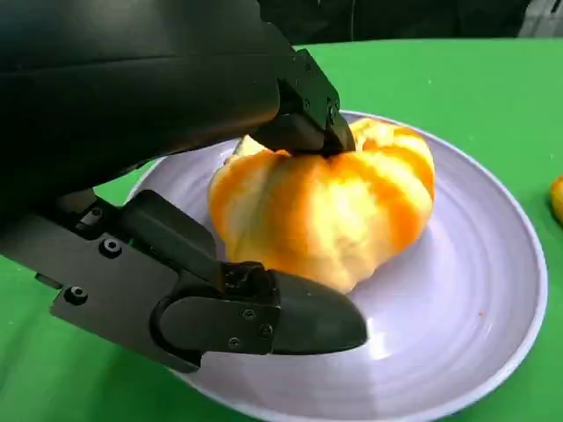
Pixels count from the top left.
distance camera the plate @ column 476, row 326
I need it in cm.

14.7

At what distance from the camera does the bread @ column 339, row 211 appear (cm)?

12.7

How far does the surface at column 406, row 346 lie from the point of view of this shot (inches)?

5.6

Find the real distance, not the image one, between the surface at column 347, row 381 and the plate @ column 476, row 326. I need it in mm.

62

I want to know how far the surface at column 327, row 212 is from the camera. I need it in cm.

12.7

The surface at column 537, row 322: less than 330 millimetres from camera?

yes

